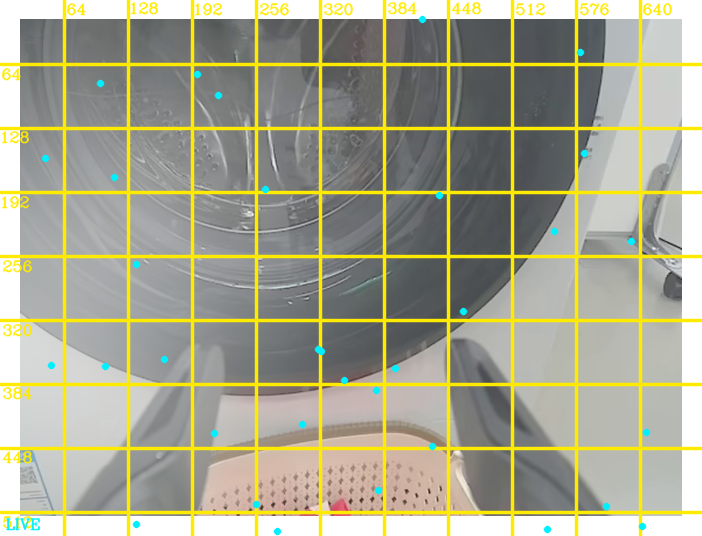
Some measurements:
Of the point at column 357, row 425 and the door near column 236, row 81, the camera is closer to the door near column 236, row 81.
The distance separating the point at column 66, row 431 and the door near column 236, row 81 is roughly 331 mm.
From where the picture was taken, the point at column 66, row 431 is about 487 mm away.
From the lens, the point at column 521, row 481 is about 73 mm away.
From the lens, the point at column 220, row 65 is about 404 mm away.
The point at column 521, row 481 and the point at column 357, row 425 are 484 mm apart.
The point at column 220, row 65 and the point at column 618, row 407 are 707 mm apart.
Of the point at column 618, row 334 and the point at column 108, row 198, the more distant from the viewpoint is the point at column 618, row 334.
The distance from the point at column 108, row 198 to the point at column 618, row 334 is 861 mm.
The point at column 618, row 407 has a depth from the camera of 815 mm.
